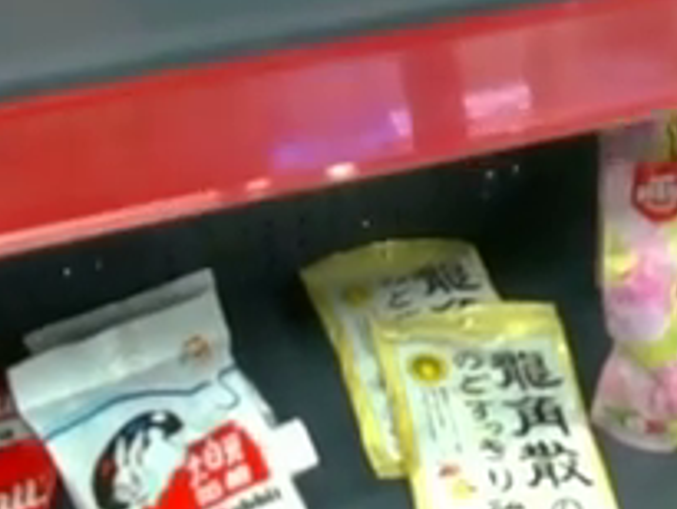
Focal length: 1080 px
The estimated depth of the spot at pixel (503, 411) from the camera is 69.7 centimeters.
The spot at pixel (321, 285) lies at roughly 78.7 centimeters from the camera.
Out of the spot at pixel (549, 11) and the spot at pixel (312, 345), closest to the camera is the spot at pixel (549, 11).
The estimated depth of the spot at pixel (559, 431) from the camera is 69.2 centimeters.
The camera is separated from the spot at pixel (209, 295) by 71.2 centimeters.
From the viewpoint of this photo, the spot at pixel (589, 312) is 78.6 centimeters away.
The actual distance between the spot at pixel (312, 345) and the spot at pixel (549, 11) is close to 46.3 centimeters.
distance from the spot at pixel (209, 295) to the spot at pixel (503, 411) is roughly 20.6 centimeters
